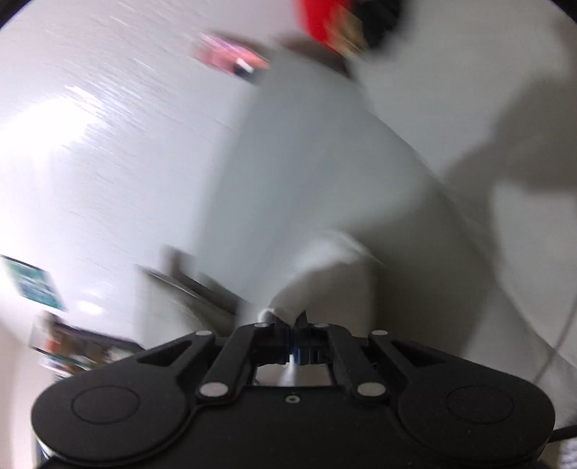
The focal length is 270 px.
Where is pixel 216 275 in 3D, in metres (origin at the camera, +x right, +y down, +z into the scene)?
(-0.284, 0.093, 0.943)

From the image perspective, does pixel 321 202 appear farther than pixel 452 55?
Yes

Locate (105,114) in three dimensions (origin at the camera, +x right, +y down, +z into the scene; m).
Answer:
(-0.554, -0.397, 0.565)

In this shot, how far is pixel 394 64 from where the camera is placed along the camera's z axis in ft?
1.04

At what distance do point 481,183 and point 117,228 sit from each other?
112.1 centimetres

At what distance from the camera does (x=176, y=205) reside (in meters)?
0.86

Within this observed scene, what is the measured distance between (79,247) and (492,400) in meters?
1.36

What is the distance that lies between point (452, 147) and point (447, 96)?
0.202 feet

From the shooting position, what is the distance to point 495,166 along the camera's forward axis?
187 mm

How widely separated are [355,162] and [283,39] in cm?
37.2

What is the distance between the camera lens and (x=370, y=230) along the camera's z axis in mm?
416

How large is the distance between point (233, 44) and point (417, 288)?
65.3 cm

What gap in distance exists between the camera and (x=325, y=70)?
0.47m

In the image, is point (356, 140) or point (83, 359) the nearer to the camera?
point (356, 140)

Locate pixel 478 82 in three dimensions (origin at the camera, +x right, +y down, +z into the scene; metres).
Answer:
(0.184, -0.167, 0.179)

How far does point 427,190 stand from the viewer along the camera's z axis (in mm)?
322

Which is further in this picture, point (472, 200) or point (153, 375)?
point (472, 200)

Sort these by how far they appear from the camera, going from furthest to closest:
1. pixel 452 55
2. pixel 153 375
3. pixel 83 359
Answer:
1. pixel 83 359
2. pixel 452 55
3. pixel 153 375

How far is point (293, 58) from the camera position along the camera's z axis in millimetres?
462

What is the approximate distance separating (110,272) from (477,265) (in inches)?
54.60

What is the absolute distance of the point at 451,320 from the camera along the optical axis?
0.23 meters

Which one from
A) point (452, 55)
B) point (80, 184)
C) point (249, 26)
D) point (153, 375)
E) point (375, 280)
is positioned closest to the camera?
point (153, 375)

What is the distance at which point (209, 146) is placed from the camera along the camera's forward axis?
717 millimetres
